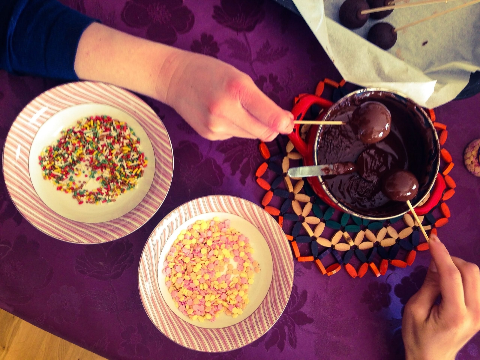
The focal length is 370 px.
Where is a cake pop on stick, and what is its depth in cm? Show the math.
Location: (403, 191)
Endpoints: (393, 172), (428, 240)
Apparent span = sqrt((428 - 393)^2 + (240 - 172)^2) = 76 px
Physical span: about 8.3 cm
Distance from the camera = focal length * physical span / apparent span = 370 * 8.3 / 76 = 40.4 cm
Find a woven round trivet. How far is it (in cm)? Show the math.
Location: (341, 227)
Endpoints: (256, 181), (427, 244)
Apparent span = sqrt((427 - 256)^2 + (244 - 181)^2) = 182 px
Physical span: about 22.7 cm
Distance from the camera = focal length * physical span / apparent span = 370 * 22.7 / 182 = 46.1 cm
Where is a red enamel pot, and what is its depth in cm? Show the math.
Location: (316, 139)
Endpoints: (294, 117), (444, 186)
Apparent span = sqrt((444 - 294)^2 + (186 - 117)^2) = 165 px
Physical span: about 18.4 cm
Distance from the camera = focal length * physical span / apparent span = 370 * 18.4 / 165 = 41.3 cm
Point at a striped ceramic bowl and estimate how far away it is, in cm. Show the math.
Location: (259, 292)
Endpoints: (161, 331), (276, 223)
Apparent span = sqrt((276 - 161)^2 + (331 - 223)^2) = 158 px
Physical span: about 18.6 cm
Distance from the camera = focal length * physical span / apparent span = 370 * 18.6 / 158 = 43.6 cm
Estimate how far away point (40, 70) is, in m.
0.413
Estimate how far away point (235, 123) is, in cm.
39.4
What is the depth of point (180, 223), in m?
0.439
